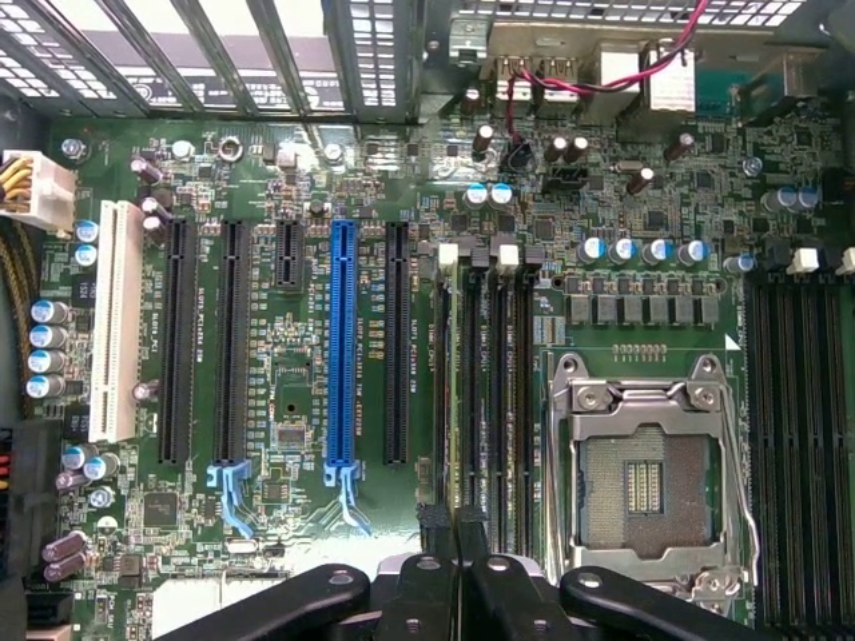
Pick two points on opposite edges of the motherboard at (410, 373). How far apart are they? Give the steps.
Actual size ≈ 27.4 cm
Edges: (29, 382), (746, 366)
Size in pixels = √((746 - 29)² + (382 - 366)²) = 717 px
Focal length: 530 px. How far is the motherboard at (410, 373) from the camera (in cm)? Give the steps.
Distance from the camera = focal length × actual size / size in pixels = 530 × 27.4 / 717 = 20.3 cm
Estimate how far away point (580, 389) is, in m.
0.20
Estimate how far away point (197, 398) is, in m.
0.20
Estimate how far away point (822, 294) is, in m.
0.21
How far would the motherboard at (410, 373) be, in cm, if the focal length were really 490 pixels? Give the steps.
Distance from the camera = focal length × actual size / size in pixels = 490 × 27.4 / 717 = 18.7 cm
